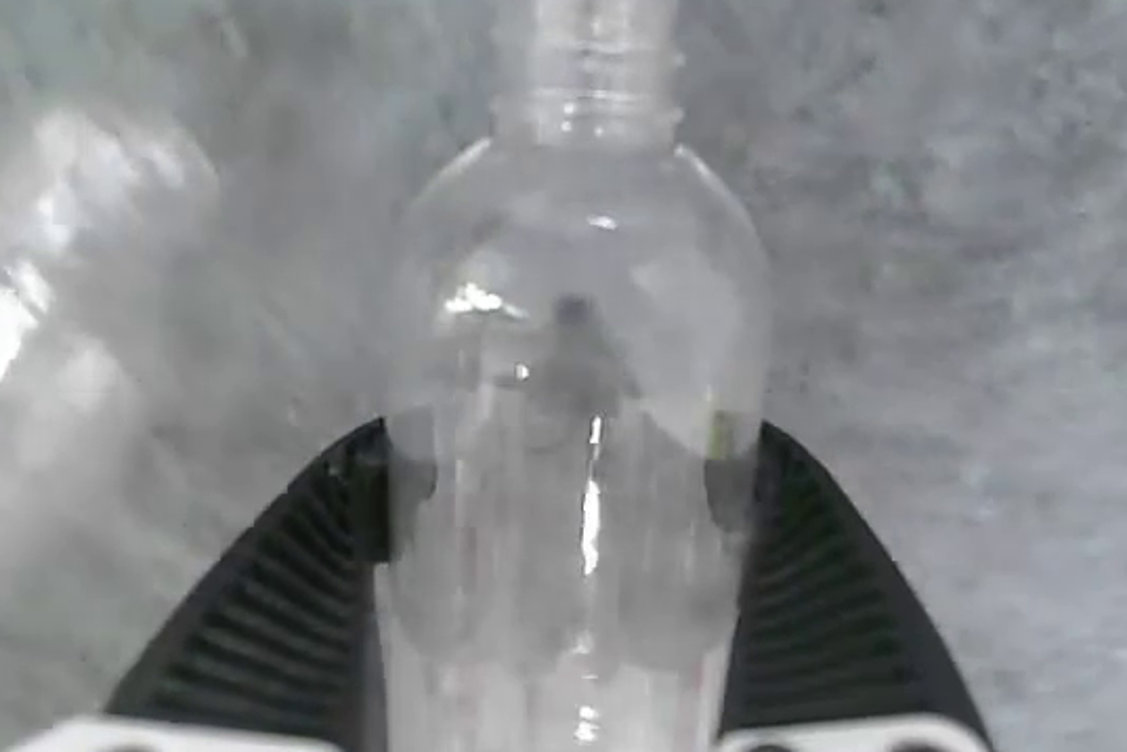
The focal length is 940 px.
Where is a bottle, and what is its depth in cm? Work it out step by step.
Location: (582, 311)
Edge pixels: (390, 387), (761, 402)
Apparent size = sqrt((761 - 390)^2 + (402 - 387)^2) = 371 px
Real size ≈ 4.7 cm
Distance from the camera = focal length * real size / apparent size = 940 * 4.7 / 371 = 11.9 cm
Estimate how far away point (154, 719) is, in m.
0.08
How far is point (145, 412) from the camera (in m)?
0.12
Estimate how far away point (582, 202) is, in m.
0.11
